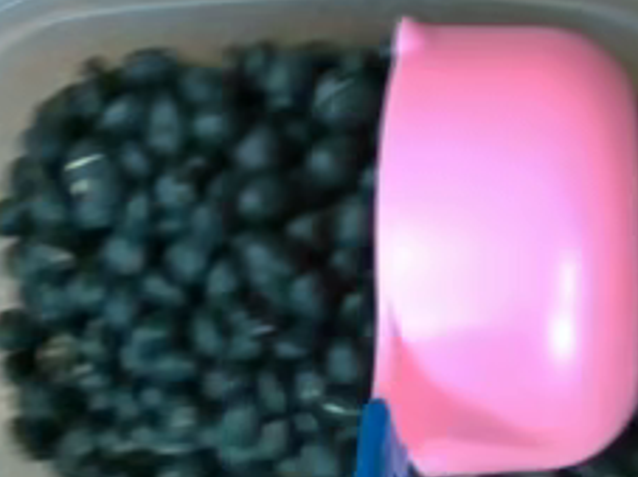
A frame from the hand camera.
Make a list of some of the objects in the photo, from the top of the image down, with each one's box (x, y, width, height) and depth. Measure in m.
black bean: [118, 48, 62, 39], 0.170 m
black bean: [259, 48, 61, 61], 0.170 m
black bean: [177, 65, 56, 42], 0.170 m
black bean: [312, 70, 70, 62], 0.170 m
black bean: [96, 93, 53, 44], 0.169 m
black bean: [146, 93, 42, 64], 0.168 m
black bean: [188, 104, 57, 48], 0.168 m
black bean: [233, 123, 54, 48], 0.169 m
black bean: [304, 135, 64, 56], 0.169 m
black bean: [233, 174, 56, 50], 0.167 m
black bean: [236, 230, 62, 51], 0.166 m
black bean: [101, 233, 48, 42], 0.169 m
black bean: [205, 258, 40, 42], 0.167 m
black bean: [287, 272, 47, 48], 0.167 m
black bean: [200, 365, 50, 36], 0.170 m
black bean: [8, 415, 51, 45], 0.174 m

